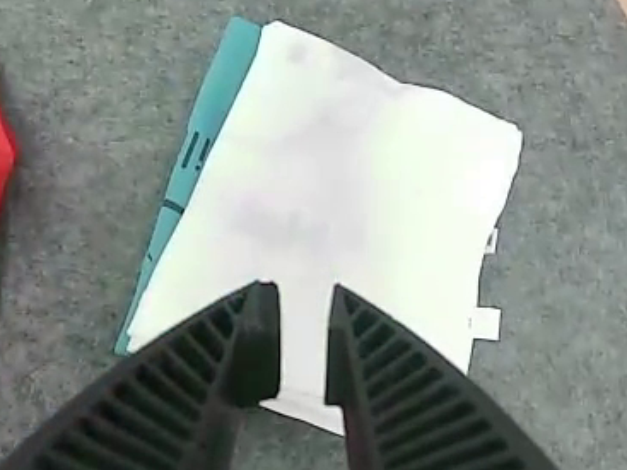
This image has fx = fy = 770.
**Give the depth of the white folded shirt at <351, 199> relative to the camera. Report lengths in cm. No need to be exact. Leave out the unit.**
34

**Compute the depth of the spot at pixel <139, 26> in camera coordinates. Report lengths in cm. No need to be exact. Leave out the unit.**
38

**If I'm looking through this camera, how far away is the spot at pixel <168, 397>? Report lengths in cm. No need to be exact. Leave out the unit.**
11

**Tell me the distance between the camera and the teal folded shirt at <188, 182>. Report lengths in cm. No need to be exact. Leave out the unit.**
34

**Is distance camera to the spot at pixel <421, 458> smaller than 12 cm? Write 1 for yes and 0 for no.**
1

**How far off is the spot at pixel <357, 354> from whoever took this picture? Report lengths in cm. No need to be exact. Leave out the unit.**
12

